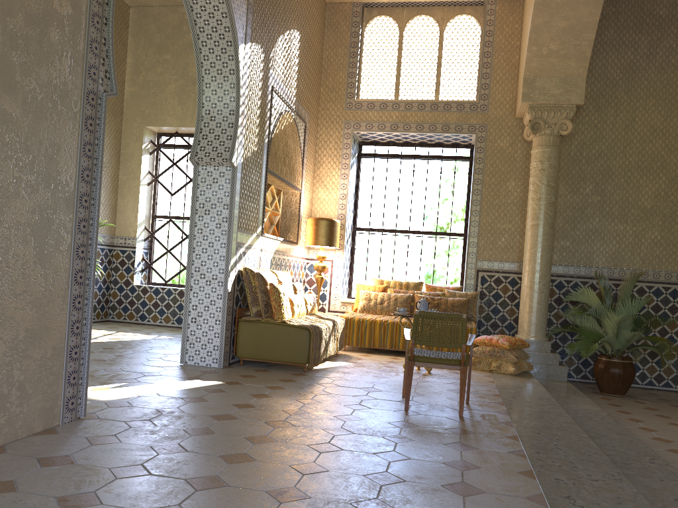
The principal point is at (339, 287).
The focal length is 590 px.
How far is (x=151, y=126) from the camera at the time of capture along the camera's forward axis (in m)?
14.7

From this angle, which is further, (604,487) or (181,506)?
(604,487)

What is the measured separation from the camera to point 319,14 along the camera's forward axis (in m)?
13.3

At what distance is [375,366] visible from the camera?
34.1ft

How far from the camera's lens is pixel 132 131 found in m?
14.8

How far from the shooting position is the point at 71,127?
5.18 meters

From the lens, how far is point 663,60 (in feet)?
40.8

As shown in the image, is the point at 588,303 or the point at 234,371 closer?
the point at 234,371

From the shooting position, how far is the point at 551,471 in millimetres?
5029

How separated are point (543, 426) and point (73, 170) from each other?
5583 millimetres

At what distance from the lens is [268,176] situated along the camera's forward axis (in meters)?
11.0

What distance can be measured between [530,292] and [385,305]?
3.04 metres

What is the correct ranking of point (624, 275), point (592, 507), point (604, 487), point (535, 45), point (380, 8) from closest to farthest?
1. point (592, 507)
2. point (604, 487)
3. point (535, 45)
4. point (624, 275)
5. point (380, 8)

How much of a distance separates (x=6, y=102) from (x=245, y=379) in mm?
4844

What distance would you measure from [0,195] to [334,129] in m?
10.1

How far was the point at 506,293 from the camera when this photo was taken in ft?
42.8

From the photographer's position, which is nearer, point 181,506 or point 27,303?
point 181,506

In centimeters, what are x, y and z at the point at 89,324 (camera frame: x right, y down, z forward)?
(-238, 36, 559)

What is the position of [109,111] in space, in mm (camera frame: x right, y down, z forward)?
(-5581, -4268, 14261)

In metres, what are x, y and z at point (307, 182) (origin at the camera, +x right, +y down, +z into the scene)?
(-0.71, -2.38, 13.32)

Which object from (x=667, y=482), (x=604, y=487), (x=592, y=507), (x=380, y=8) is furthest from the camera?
(x=380, y=8)

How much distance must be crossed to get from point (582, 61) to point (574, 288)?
4637mm

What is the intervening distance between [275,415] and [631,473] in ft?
11.9
